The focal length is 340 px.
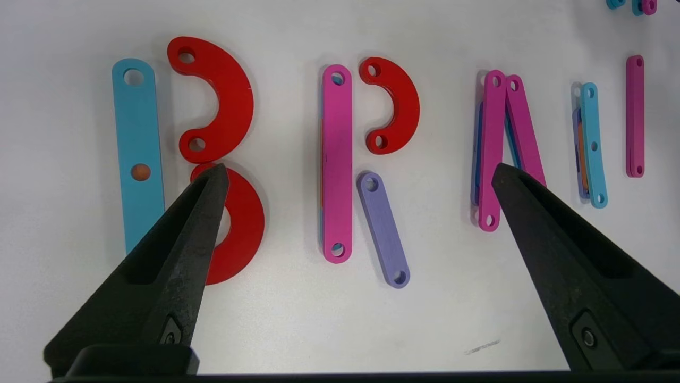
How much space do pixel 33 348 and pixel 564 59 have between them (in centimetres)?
45.3

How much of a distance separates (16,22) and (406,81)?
0.23 meters

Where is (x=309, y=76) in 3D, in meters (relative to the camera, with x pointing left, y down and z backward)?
(0.018, -0.076, -0.230)

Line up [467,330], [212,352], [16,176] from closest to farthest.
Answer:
[16,176] < [212,352] < [467,330]

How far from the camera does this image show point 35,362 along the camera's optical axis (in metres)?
0.18

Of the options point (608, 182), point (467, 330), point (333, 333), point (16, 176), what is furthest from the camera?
point (608, 182)

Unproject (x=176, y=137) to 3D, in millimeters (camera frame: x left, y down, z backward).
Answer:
(94, -30, -200)

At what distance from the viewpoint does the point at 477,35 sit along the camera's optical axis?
0.28m

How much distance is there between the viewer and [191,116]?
0.20 metres

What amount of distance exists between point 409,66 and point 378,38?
32 millimetres

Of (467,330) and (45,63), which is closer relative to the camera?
(45,63)

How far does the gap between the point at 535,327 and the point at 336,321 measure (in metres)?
0.20

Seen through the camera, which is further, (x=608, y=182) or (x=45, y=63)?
(x=608, y=182)

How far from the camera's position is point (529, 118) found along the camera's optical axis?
0.964 feet

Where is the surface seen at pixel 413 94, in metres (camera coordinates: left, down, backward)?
(-0.057, -0.070, -0.253)

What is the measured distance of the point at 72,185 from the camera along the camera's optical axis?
0.597 feet

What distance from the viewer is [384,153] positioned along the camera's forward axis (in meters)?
0.24

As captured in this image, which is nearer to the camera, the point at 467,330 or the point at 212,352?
the point at 212,352

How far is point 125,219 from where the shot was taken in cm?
18.1

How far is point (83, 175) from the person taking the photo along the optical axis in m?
0.18

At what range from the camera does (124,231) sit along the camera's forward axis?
19.1 centimetres

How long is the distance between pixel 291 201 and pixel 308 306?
7.2cm

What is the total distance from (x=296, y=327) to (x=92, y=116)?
175 millimetres
